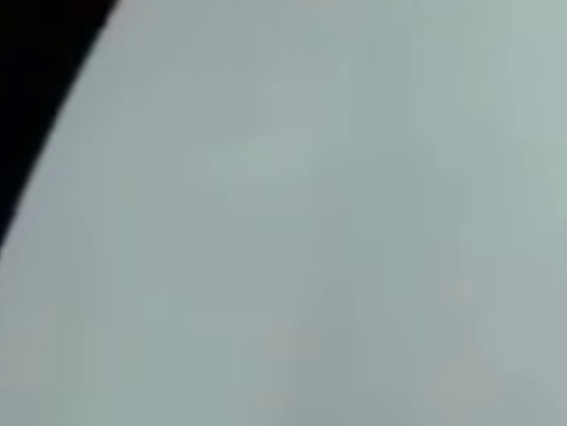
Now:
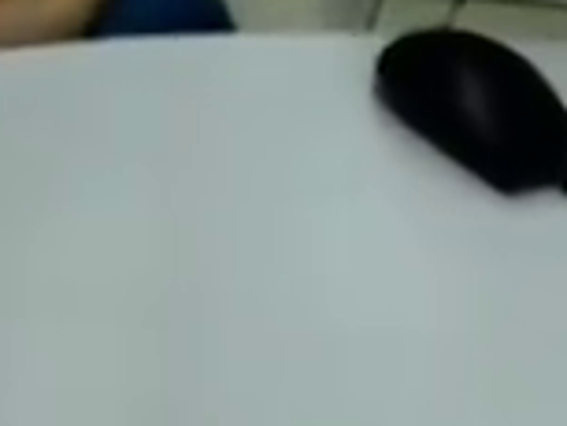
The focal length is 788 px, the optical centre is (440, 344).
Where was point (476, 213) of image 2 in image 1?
out of view
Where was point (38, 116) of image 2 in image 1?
out of view
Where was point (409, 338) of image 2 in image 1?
out of view
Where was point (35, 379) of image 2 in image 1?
[275, 311]
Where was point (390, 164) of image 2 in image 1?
out of view
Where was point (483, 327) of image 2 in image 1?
out of view
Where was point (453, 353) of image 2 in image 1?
out of view
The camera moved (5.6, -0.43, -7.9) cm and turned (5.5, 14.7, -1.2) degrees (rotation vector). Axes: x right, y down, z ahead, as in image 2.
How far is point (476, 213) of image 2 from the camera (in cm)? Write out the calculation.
Match in image 1: out of view, so can't triangulate
Depth by eye ≈ 32.3 cm
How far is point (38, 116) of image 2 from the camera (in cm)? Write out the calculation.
Match in image 1: out of view, so can't triangulate
Depth by eye ≈ 33.7 cm
